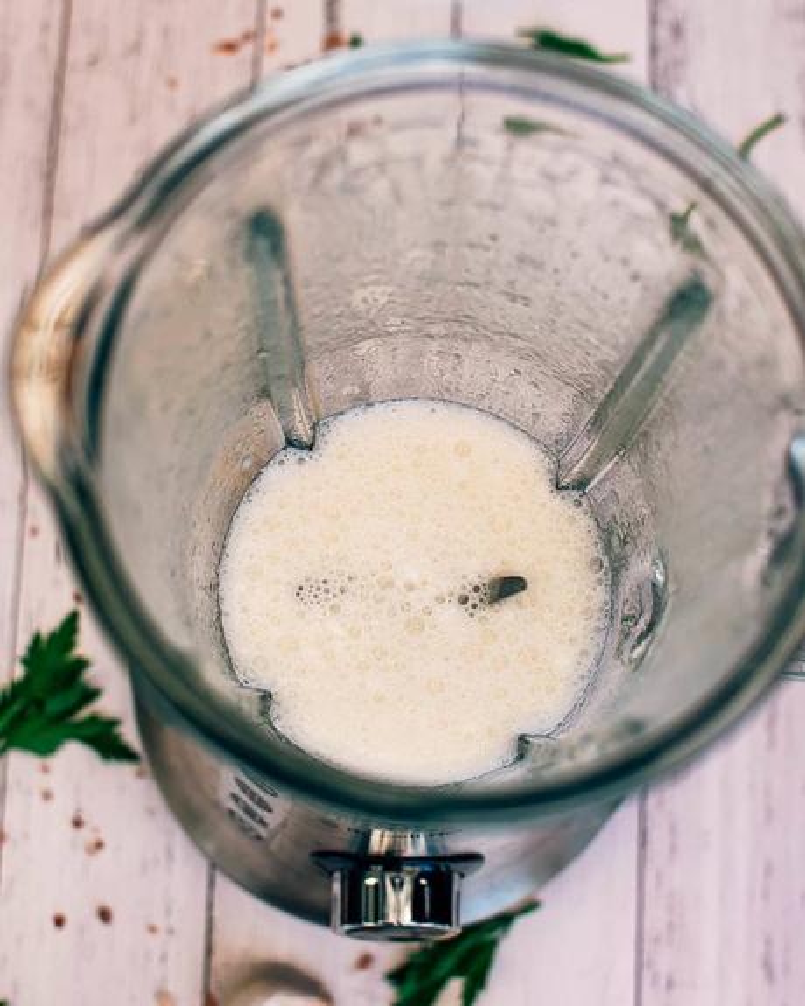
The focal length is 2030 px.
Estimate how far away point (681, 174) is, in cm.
52.2
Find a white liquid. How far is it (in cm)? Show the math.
Position in the image: (403, 586)
Opposite edges: (249, 492), (578, 695)
Size in pixels = sqrt((578 - 249)^2 + (695 - 492)^2) = 387 px
True size: about 11.3 cm
Distance from the camera = focal length * true size / size in pixels = 2030 * 11.3 / 387 = 59.3 cm
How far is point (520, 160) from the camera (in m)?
0.553
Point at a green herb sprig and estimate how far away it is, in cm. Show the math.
Position in the image: (454, 961)
Opposite edges: (394, 999), (538, 907)
Size in pixels = sqrt((538 - 394)^2 + (999 - 907)^2) = 171 px
True size: about 5.8 cm
Distance from the camera = focal length * true size / size in pixels = 2030 * 5.8 / 171 = 68.9 cm
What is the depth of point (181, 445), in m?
0.550
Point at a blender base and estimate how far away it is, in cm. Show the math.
Position in the image: (308, 831)
Opposite edges: (165, 796), (550, 877)
Size in pixels = sqrt((550 - 165)^2 + (877 - 796)^2) = 393 px
True size: about 13.1 cm
Distance from the camera = focal length * true size / size in pixels = 2030 * 13.1 / 393 = 67.7 cm
